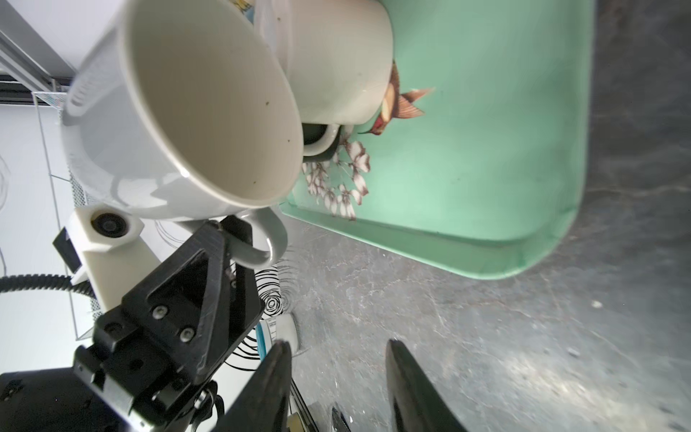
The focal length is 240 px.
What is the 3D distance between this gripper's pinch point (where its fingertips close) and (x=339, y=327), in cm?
25.2

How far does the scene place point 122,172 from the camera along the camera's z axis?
0.302 ft

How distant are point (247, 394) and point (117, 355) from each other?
0.12 meters

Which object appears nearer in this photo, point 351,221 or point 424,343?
point 424,343

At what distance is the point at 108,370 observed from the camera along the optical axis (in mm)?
131

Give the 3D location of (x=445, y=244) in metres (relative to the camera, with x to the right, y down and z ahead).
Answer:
(0.066, 0.017, 0.149)

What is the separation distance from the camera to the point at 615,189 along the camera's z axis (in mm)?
87

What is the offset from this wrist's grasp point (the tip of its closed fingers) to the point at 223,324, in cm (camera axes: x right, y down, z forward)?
(-7.0, 1.1, 5.0)

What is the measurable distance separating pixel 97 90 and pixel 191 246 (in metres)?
0.08

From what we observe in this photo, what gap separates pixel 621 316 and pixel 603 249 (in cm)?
2.4

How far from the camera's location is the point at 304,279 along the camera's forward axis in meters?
0.45

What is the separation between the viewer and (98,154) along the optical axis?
92mm

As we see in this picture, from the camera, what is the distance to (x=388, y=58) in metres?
0.17

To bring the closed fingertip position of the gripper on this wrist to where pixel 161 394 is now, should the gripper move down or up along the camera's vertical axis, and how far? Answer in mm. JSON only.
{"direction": "down", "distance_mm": 44}

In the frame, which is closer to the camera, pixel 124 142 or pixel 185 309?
pixel 124 142

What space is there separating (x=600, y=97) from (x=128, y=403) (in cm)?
25.0

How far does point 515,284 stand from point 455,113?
0.297ft

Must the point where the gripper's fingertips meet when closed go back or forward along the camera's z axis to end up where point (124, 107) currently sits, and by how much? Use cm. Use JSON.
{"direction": "back", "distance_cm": 1.9}

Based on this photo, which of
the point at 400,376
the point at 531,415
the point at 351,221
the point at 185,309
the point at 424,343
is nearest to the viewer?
the point at 400,376

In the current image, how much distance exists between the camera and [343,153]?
0.25m

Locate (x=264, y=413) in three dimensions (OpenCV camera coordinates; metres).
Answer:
(-0.020, 0.050, 0.065)

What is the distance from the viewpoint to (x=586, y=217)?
0.10m

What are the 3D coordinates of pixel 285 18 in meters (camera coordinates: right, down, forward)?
(-0.030, -0.103, 0.136)

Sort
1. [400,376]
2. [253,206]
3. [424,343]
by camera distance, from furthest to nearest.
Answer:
[424,343] > [253,206] > [400,376]

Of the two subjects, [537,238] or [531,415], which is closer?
[537,238]

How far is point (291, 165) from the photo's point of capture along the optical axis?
0.429 ft

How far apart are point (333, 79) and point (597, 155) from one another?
137 mm
